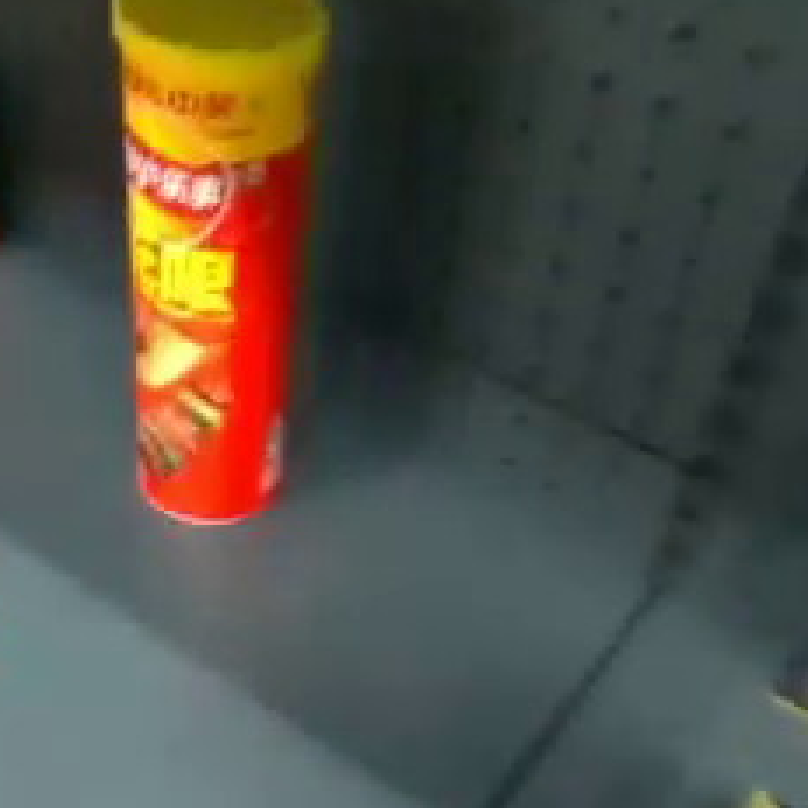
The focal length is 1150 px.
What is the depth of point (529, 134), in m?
0.422
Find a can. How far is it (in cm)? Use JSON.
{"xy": [215, 22], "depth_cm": 36.0}
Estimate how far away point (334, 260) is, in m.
0.524
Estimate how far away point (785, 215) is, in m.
0.384
